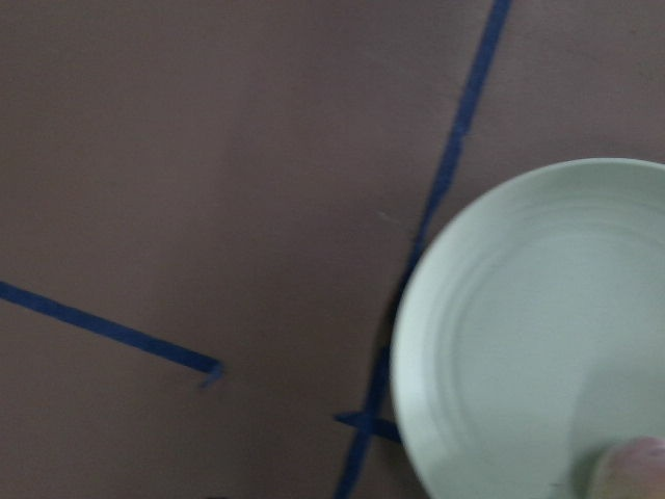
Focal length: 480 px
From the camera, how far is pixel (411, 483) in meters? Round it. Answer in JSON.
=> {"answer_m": 0.29}
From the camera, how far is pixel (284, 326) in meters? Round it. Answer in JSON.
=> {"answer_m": 0.28}
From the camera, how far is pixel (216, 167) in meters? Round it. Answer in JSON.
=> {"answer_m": 0.28}
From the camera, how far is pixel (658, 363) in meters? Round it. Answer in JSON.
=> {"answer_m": 0.28}
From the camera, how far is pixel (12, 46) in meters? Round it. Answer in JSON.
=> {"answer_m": 0.28}
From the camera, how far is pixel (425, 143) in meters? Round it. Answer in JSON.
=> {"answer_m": 0.28}
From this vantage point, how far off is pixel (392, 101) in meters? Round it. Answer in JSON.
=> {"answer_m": 0.28}
